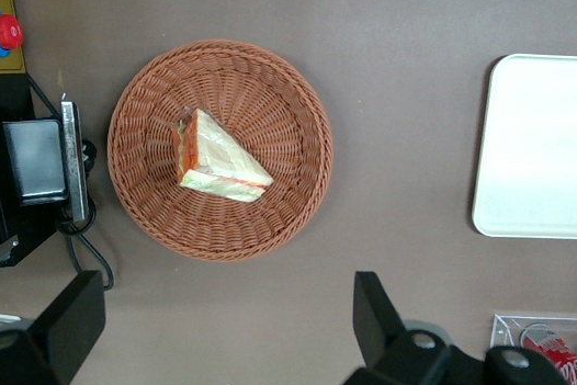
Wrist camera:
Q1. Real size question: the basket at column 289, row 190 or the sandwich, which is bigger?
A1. the basket

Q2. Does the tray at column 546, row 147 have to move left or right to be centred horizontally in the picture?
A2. left

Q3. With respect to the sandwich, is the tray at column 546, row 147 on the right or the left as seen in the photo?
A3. right

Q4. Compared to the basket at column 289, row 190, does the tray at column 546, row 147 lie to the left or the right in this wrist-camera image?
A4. right

